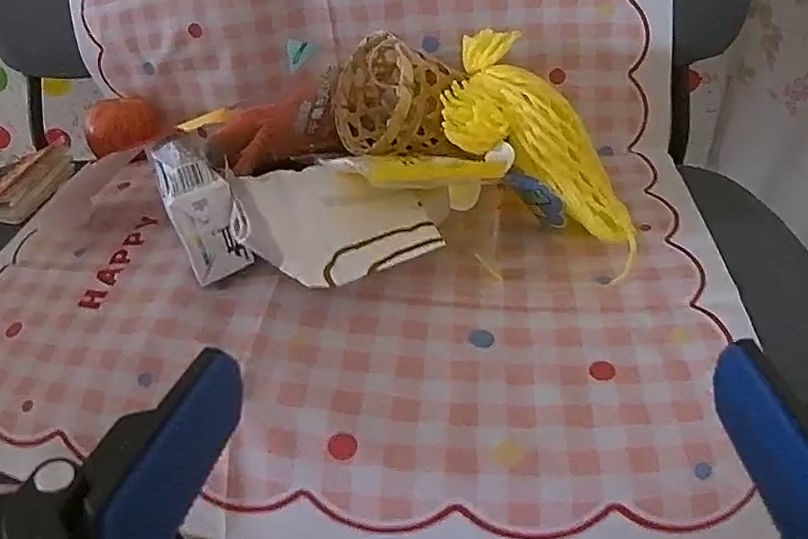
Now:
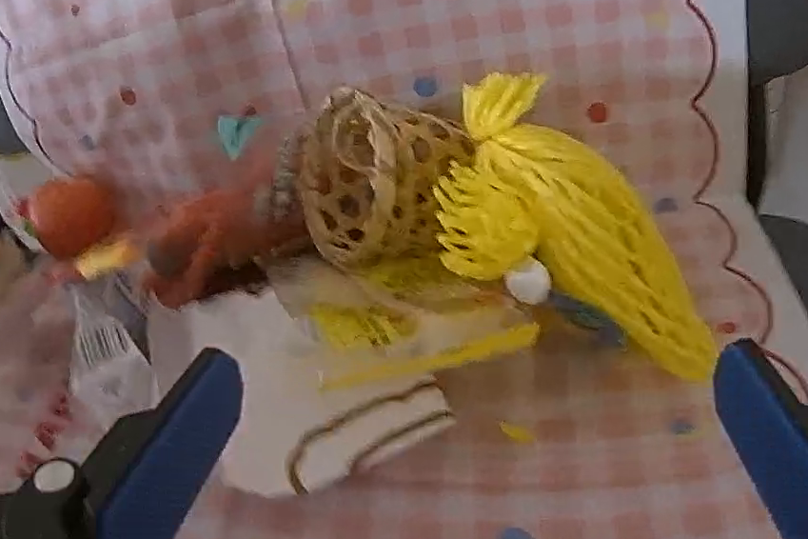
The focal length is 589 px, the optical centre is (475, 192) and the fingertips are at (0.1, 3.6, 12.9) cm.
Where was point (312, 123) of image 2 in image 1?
[348, 58]
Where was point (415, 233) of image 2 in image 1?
[420, 134]
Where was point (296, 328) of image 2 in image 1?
[330, 188]
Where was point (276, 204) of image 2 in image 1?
[312, 118]
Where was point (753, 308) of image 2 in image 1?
[664, 217]
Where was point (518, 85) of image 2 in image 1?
[501, 36]
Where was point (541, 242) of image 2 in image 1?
[511, 132]
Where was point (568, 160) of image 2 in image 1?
[532, 85]
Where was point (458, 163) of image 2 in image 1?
[456, 82]
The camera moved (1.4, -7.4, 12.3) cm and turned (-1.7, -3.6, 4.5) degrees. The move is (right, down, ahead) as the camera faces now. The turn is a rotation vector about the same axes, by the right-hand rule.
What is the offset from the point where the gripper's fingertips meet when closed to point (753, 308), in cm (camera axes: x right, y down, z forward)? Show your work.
In image 1: (664, 217)
Lens distortion: too large to triangulate
Depth by eye ≈ 31.1 cm
Right of the camera ≈ 16.2 cm
Down from the camera ≈ 6.7 cm
From the fingertips = (right, down, depth) - fingertips = (16.2, 6.7, 31.1) - (0.1, 3.6, 12.9) = (16.1, 3.1, 18.2) cm
If I closed now, would that point be between the fingertips? no
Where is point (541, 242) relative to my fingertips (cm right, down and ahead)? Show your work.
In image 1: (511, 132)
Lens distortion: small
Corrected for the turn = (511, 132) rotated by (1.7, 3.6, -4.5) degrees = (543, 110)
Disparity in y = 110 - 242 = -132 px
Pixels from centre = 110 - 192 = -82 px
Depth = (focal length · move down - pixels from centre · move ahead) / disparity = (589 · (-7.4) - (-82) · 12.3) / (-132) = (-4358.6 - (-1008.6)) / (-132) = -3350 / (-132) = 25.4 cm
Right of the camera = (x - centre x) · depth / focal length = (541 - 475) · 25.4 / 589 = 2.8 cm
Down from the camera = (y - centre y) · depth / focal length = (242 - 192) · 25.4 / 589 = 2.2 cm
From the fingertips = (right, down, depth) - fingertips = (2.8, 2.2, 25.4) - (0.1, 3.6, 12.9) = (2.7, -1.4, 12.5) cm
If I closed now, would that point be between the fingertips? no
